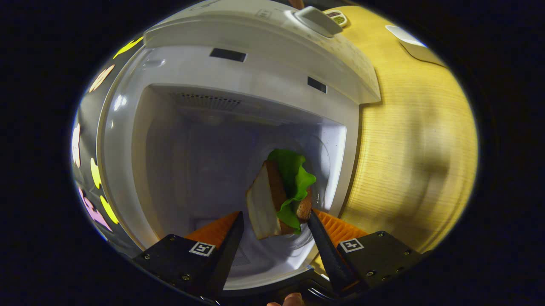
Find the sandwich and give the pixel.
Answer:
(279, 195)

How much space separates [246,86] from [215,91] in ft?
0.056

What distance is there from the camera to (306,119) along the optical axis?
112 millimetres

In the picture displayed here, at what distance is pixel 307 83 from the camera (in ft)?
0.266

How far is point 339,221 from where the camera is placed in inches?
3.96

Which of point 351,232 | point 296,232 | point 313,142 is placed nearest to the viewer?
point 351,232

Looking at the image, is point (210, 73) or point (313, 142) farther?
point (313, 142)

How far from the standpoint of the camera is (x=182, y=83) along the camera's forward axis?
48 millimetres

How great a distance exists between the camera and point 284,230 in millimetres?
102

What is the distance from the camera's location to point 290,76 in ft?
0.242

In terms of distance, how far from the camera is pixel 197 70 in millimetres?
49

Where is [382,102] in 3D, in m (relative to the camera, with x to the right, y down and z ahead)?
(0.132, -0.073, 0.112)

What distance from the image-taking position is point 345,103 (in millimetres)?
106

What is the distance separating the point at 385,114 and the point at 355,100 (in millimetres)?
50

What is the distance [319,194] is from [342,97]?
0.114m

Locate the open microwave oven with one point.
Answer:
(238, 110)

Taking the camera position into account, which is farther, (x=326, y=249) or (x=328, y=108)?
(x=328, y=108)

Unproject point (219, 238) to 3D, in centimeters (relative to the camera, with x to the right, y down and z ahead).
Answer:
(-4.1, 7.2, 8.0)

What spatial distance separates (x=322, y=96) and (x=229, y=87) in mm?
68
